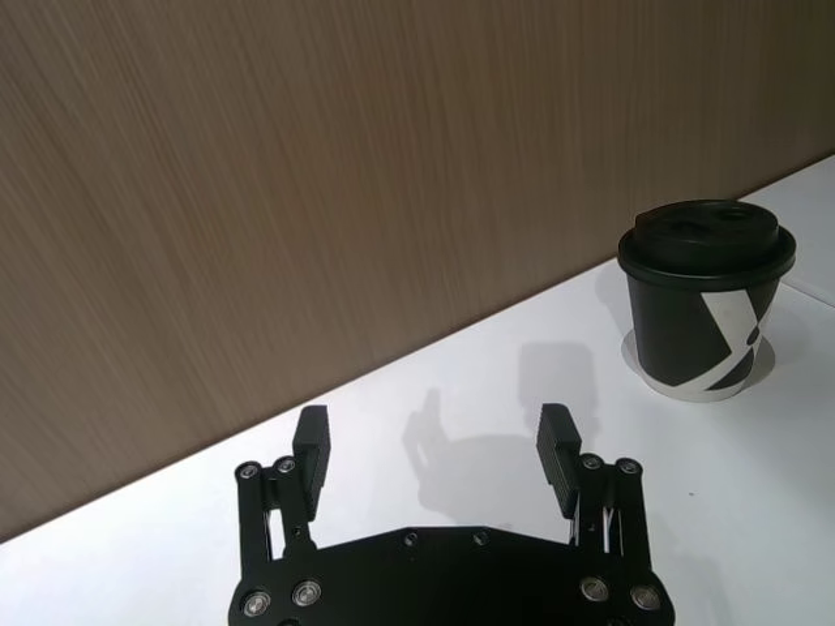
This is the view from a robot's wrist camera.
How wide is the cup from the gripper's point of view?
Answer:
I'd put it at 83 mm.
Give me the depth of the cup.
Answer:
Its depth is about 281 mm.
The cup — real length?
Answer:
It measures roughly 123 mm.
